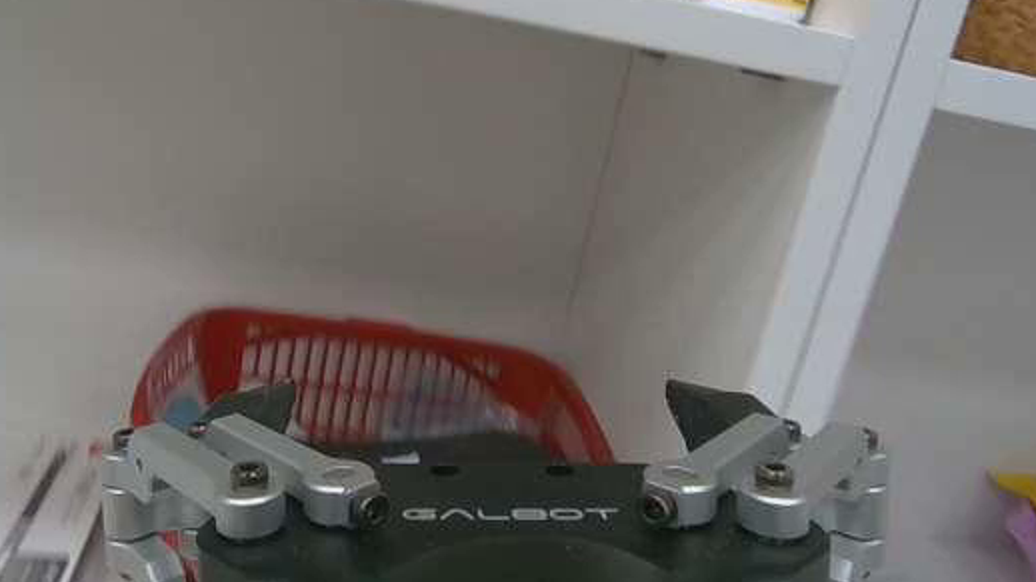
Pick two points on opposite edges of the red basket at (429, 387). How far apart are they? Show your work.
Real size ≈ 25.3 cm
Edges: (149, 364), (583, 401)
Size in pixels = √((583 - 149)² + (401 - 364)²) = 436 px
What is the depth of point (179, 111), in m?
0.49
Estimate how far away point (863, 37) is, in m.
0.27
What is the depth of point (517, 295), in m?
0.54
